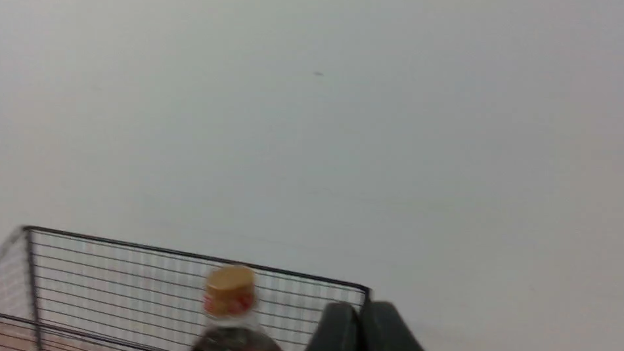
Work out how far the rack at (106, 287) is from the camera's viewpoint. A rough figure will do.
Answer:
It's 79 centimetres away.
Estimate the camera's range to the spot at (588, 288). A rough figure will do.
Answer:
Looks like 59 centimetres.
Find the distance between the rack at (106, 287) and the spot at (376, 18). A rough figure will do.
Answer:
49 centimetres or so.
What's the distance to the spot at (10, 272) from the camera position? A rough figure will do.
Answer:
81 centimetres, roughly.
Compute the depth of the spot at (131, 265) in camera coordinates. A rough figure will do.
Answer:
76 centimetres, roughly.
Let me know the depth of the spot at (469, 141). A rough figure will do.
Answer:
Its depth is about 58 centimetres.
